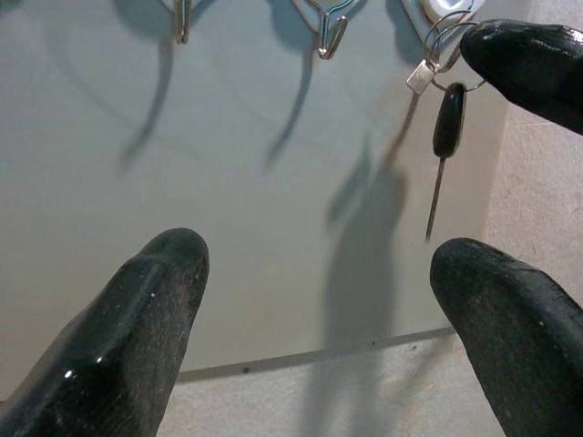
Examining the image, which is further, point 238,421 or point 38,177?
point 238,421

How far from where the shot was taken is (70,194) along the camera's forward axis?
16.4 centimetres

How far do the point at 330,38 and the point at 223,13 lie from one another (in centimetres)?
5.1

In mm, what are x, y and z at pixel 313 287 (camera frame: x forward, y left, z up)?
(222, -10, -41)

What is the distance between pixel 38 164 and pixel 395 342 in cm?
23.7

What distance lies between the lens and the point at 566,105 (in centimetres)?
13.9

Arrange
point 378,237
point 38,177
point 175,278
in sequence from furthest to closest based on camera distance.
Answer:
point 378,237 → point 38,177 → point 175,278

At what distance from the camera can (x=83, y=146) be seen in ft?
0.525

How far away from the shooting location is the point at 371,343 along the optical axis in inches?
10.08

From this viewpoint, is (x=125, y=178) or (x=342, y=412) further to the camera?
(x=342, y=412)

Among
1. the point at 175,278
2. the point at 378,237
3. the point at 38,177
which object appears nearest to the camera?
the point at 175,278

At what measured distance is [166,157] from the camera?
0.172m

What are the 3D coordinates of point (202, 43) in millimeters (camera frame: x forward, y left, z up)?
(163, 42, 77)

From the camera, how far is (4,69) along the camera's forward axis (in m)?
0.144

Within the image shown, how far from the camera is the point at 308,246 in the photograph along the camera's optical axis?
21.1cm

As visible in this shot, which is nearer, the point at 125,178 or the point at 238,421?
the point at 125,178

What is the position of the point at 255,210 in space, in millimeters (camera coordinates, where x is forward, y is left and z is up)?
(194, 22, 4)

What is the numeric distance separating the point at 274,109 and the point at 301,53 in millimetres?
29

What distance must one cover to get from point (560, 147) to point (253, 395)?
0.267 metres

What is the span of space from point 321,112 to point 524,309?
144 millimetres

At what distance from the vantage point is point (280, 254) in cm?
20.7

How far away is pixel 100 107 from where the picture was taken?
0.158 m

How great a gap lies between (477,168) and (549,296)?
18.7 cm
